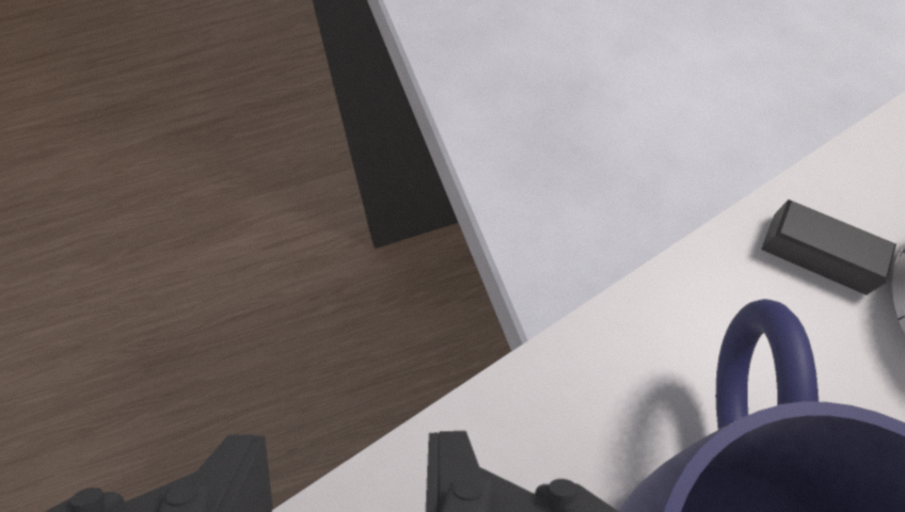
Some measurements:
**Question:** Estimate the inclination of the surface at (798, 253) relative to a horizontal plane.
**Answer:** 90 degrees.

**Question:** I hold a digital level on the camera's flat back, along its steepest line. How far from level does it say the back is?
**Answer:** 25 degrees.

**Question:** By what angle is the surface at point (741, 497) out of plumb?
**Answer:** 90 degrees.

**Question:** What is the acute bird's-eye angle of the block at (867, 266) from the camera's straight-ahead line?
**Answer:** 62 degrees.

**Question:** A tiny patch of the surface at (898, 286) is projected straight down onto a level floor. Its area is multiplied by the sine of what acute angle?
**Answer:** 1 degree.

